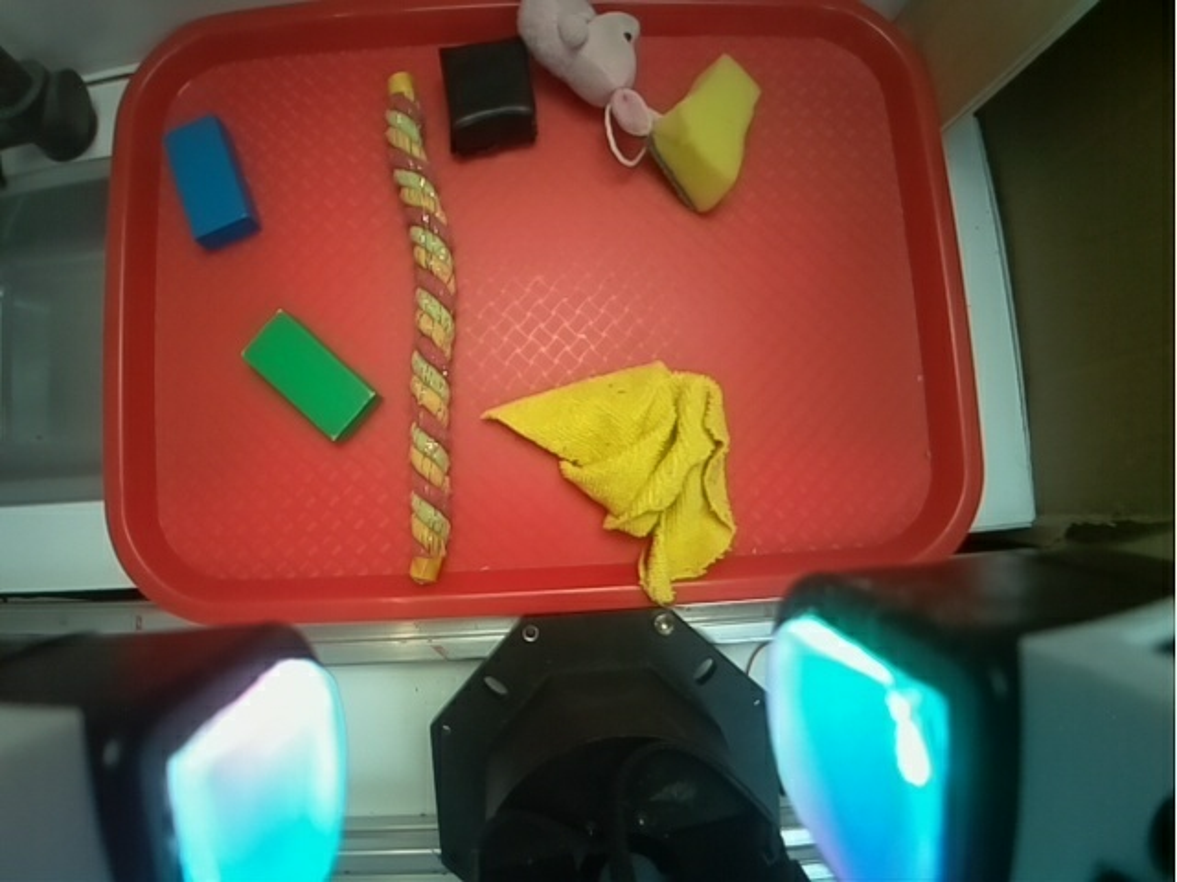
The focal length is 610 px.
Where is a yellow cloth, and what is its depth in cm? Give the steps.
Location: (635, 460)
Edge pixels: (583, 381), (730, 542)
Size in the image = √((730 - 583)² + (542 - 381)²) = 218 px
Physical size ≈ 10.6 cm
Distance from the camera = focal length · physical size / size in the image = 610 · 10.6 / 218 = 29.7 cm
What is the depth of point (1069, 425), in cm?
28.9
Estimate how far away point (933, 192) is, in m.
0.302
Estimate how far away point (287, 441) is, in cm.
30.6
